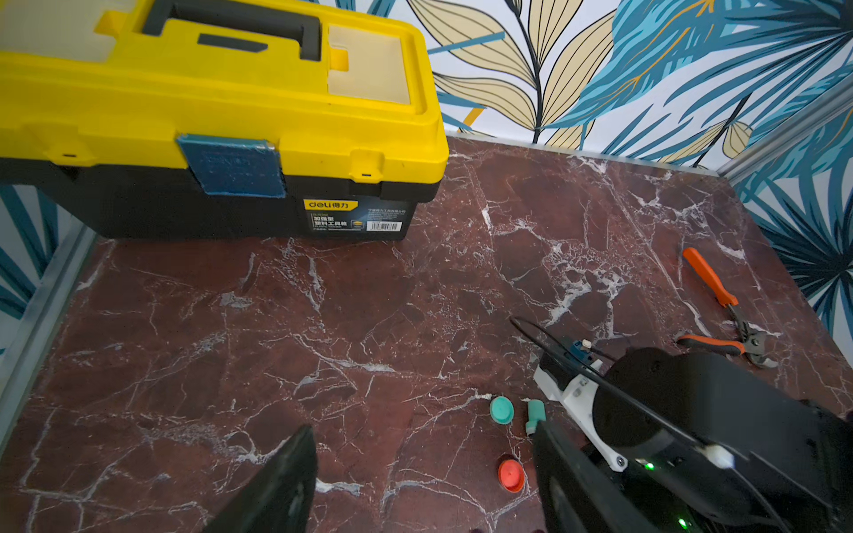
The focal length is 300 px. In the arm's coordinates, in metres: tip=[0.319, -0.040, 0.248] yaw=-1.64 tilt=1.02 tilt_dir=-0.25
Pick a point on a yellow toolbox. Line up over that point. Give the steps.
Yellow toolbox: pixel (191, 119)
Where the gripper would land: (360, 444)
Error right in the image ≈ -0.152 m
Error up in the image ≈ 0.189 m
Image right, in the arm's axes = (cos(yaw), sin(yaw)) = (cos(-1.64), sin(-1.64)) = (-0.069, -0.998)
Image up, in the arm's axes = (-sin(yaw), cos(yaw)) = (0.998, -0.069)
Move = error right × image right + error up × image up = -0.152 × (-0.069, -0.998) + 0.189 × (0.998, -0.069) = (0.199, 0.139) m
Goal = tip + move = (0.319, -0.040) + (0.199, 0.139) = (0.518, 0.099) m
Distance to move = √(0.199² + 0.139²) = 0.243 m
Lined up before moving (within 0.02 m)? 0.243 ≥ 0.02, so no
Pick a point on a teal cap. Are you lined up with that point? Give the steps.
Teal cap: pixel (502, 411)
Where the gripper would land: (360, 444)
Error right in the image ≈ 0.154 m
Error up in the image ≈ 0.030 m
Image right, in the arm's axes = (cos(yaw), sin(yaw)) = (cos(-1.64), sin(-1.64)) = (-0.069, -0.998)
Image up, in the arm's axes = (-sin(yaw), cos(yaw)) = (0.998, -0.069)
Move = error right × image right + error up × image up = 0.154 × (-0.069, -0.998) + 0.030 × (0.998, -0.069) = (0.019, -0.156) m
Goal = tip + move = (0.319, -0.040) + (0.019, -0.156) = (0.338, -0.196) m
Distance to move = √(0.019² + (-0.156)²) = 0.157 m
Lined up (within 0.02 m)? 0.157 ≥ 0.02, so no
